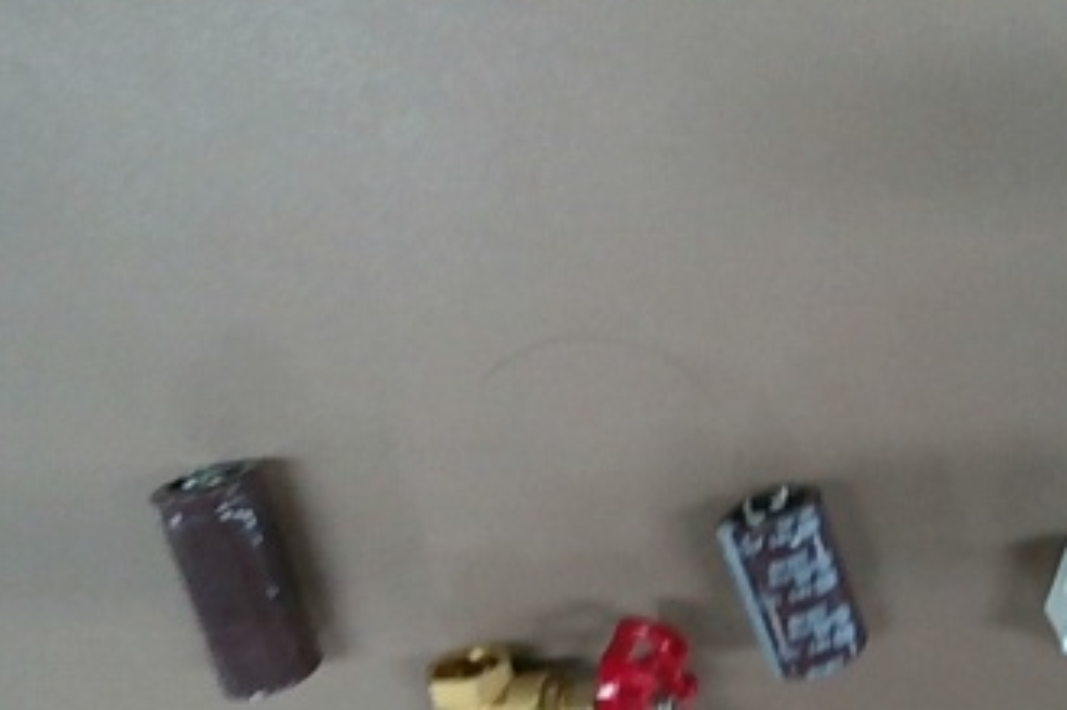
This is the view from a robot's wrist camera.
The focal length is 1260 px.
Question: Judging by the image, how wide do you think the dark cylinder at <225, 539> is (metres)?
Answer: ~0.026 m

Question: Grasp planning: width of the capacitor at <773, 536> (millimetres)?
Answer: ~28 mm

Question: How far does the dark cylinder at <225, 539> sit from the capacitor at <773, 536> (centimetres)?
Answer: ~14.7 cm

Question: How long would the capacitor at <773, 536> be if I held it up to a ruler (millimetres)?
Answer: ~53 mm

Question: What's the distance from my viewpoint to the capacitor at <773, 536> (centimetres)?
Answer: ~32.9 cm

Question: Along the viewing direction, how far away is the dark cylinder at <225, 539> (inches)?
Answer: ~13.3 in

